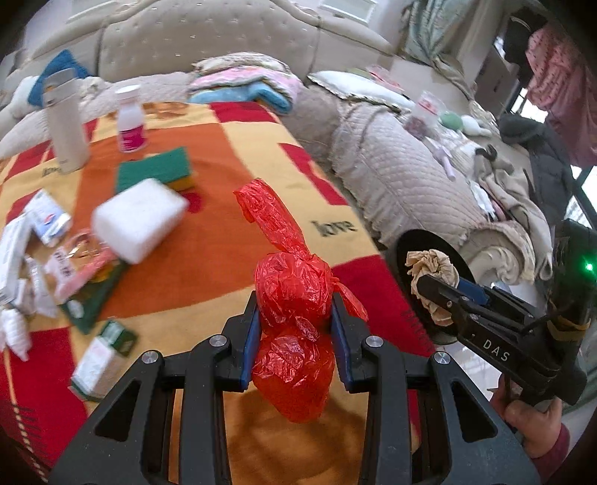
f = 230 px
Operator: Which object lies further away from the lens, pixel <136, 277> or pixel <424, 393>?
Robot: pixel <136, 277>
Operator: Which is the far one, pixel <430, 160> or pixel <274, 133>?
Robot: pixel <430, 160>
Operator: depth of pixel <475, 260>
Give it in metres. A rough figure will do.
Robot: 0.58
